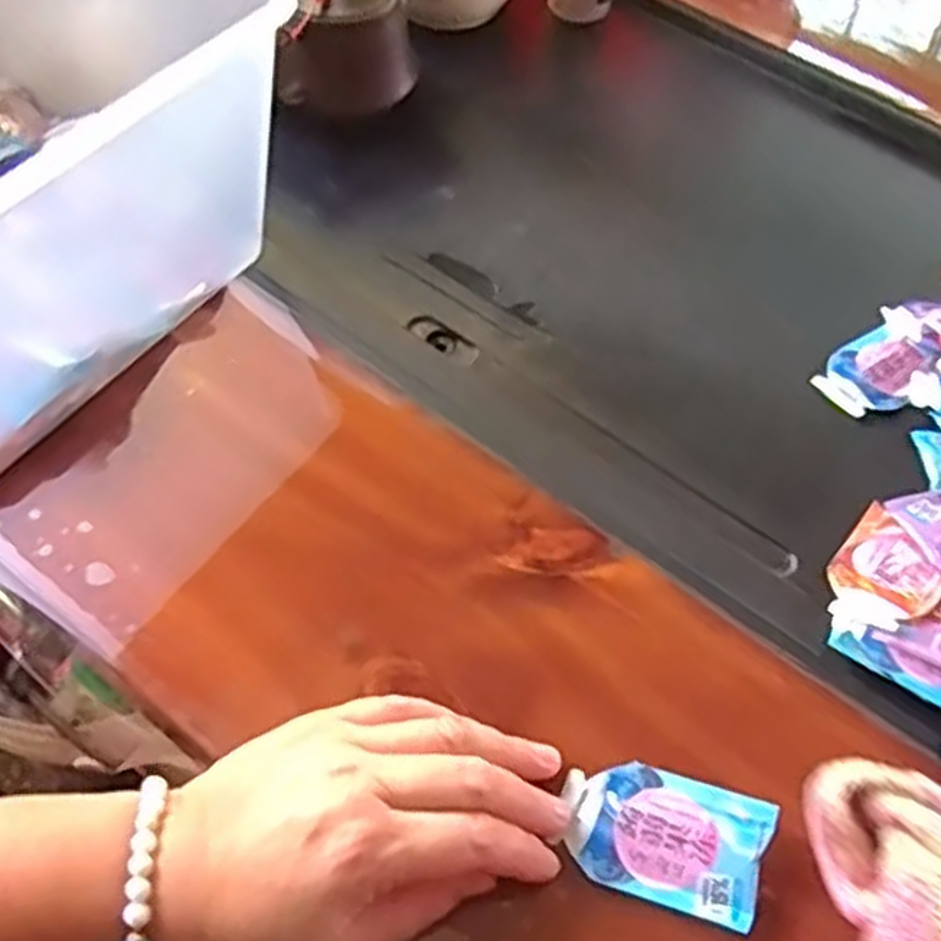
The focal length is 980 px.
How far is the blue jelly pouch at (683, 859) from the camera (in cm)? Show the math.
Edge pixels: (561, 792), (765, 855)
Physical span ≈ 8.0 cm
Span in the image = √((765 − 561)² + (855 − 792)²) = 214 px
Depth = focal length × physical span ÷ span in the image = 980 × 8.0 ÷ 214 = 36.6 cm
